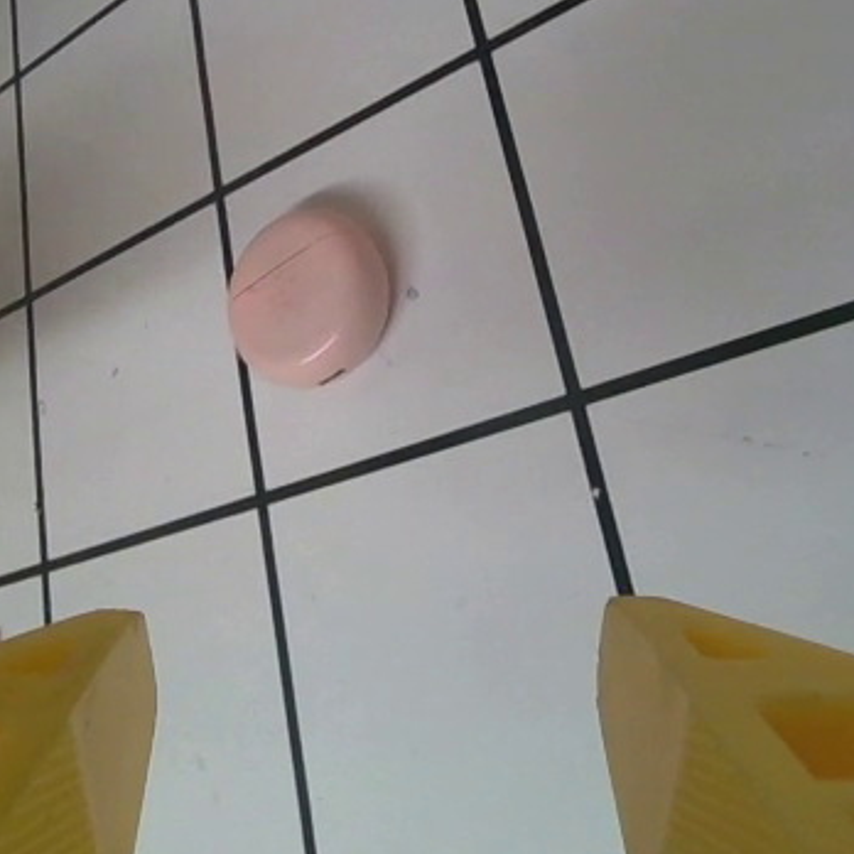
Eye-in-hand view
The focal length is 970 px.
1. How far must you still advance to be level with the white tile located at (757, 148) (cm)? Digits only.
14.1
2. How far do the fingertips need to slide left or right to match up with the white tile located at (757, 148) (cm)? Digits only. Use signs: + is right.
8.9
